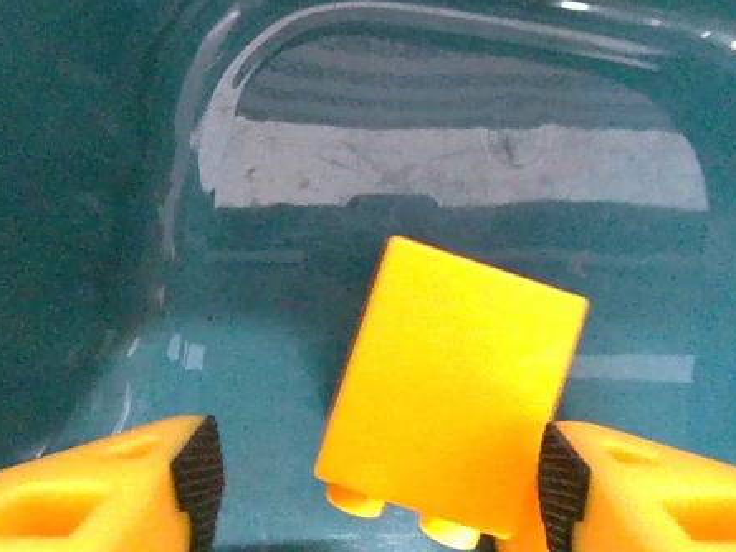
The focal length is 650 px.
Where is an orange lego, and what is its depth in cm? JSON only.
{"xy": [462, 352], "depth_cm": 9.7}
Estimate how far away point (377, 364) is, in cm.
9.7
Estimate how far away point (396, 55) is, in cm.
13.1
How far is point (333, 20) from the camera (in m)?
0.129
